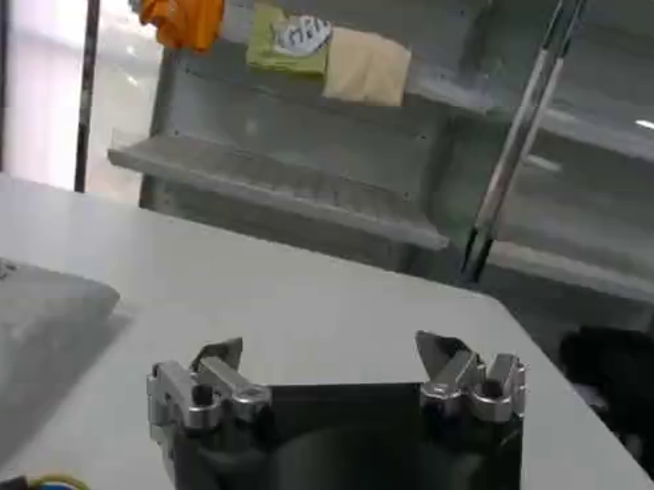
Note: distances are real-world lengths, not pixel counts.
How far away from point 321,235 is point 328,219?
14.83 inches

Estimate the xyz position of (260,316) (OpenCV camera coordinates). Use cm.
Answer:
(-6.4, 6.9, 42.4)

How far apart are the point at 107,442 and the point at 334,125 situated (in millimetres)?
1317

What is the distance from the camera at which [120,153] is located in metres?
1.097

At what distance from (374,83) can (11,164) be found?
1.528 meters

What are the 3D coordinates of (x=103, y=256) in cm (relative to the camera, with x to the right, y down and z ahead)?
(-23.3, 1.2, 45.4)

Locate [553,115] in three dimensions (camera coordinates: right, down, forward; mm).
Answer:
(516, -295, 1011)

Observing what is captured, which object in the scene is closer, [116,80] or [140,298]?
[140,298]

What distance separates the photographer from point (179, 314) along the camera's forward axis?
15.28 inches

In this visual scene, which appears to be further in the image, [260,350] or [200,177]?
[200,177]

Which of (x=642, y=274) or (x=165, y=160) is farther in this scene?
(x=642, y=274)

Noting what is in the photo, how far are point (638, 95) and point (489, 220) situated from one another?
0.834 metres

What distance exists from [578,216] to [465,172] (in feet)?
1.938

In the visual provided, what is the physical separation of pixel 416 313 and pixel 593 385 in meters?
1.078

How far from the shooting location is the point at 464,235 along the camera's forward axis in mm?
1107

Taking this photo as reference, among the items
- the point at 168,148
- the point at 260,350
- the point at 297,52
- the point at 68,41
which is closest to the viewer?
the point at 260,350

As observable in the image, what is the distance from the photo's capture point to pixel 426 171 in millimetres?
1486

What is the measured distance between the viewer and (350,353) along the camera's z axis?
1.326ft

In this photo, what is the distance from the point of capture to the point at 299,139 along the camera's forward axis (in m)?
1.469

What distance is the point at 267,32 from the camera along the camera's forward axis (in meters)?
1.027

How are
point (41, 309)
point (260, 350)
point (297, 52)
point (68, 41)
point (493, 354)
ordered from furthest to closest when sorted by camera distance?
1. point (68, 41)
2. point (297, 52)
3. point (493, 354)
4. point (260, 350)
5. point (41, 309)

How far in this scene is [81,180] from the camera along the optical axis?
3.398 ft

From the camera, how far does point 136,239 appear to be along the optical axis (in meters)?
0.516
